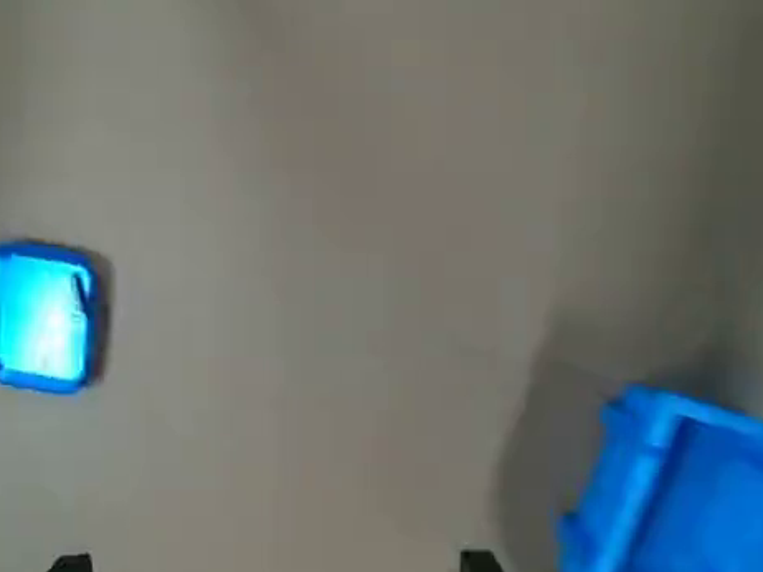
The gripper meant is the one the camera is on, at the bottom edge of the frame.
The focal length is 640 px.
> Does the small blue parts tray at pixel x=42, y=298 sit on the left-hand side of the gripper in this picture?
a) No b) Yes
b
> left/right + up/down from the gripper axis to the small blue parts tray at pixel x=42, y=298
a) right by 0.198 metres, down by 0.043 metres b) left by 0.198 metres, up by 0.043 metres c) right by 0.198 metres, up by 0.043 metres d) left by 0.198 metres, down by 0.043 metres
b
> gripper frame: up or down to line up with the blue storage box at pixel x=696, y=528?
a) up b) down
b
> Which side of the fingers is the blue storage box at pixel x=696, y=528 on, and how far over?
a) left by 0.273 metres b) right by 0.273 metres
b
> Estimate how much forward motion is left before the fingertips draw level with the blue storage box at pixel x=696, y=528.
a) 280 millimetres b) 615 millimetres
a
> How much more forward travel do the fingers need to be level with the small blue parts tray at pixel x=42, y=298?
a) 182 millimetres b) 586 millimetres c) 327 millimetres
c
